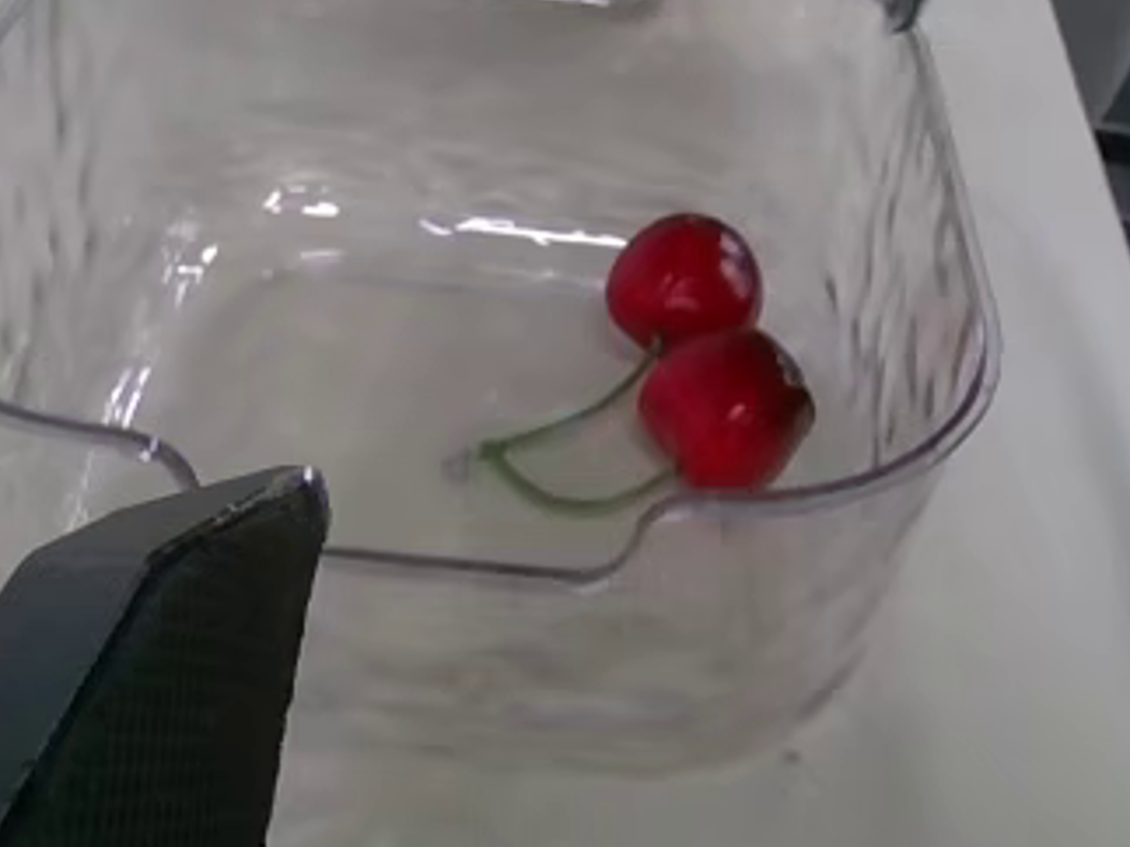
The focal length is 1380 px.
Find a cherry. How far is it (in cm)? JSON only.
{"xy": [683, 278], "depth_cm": 26.9}
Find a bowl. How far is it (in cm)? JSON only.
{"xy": [257, 197], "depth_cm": 30.0}
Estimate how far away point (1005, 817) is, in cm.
21.5
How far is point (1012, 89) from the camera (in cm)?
39.2
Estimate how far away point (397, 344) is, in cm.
27.3
